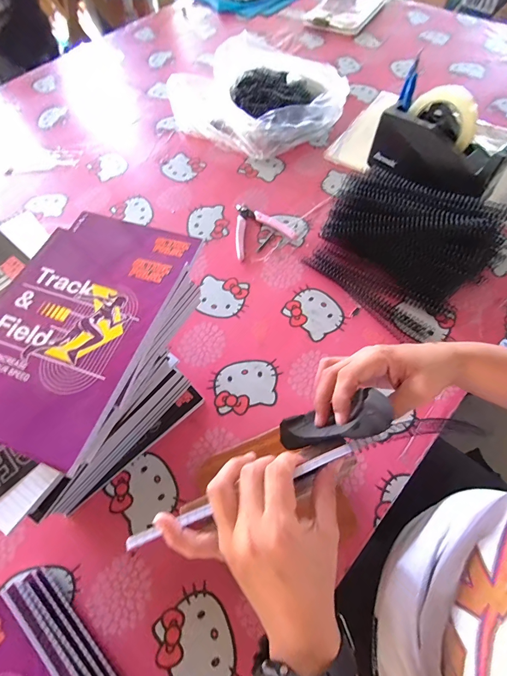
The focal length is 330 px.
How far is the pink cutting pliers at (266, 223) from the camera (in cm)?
55.4
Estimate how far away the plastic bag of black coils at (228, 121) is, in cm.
69.9
